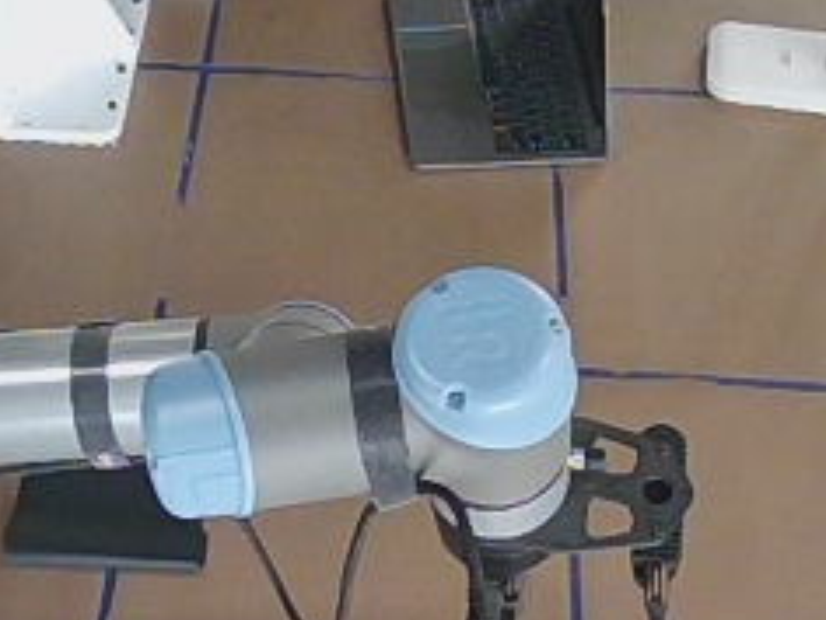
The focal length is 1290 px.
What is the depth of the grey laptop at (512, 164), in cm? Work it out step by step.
Endpoints: (418, 169), (607, 159)
Physical span ~ 20.5 cm
Span in pixels = sqrt((607 - 418)**2 + (169 - 159)**2) = 189 px
Depth = focal length * physical span / span in pixels = 1290 * 20.5 / 189 = 139.9 cm
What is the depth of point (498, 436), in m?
0.547
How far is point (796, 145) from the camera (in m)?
1.412
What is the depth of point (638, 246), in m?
1.331
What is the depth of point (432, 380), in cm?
53.7
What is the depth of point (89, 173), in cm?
138.9
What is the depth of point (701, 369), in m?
1.240
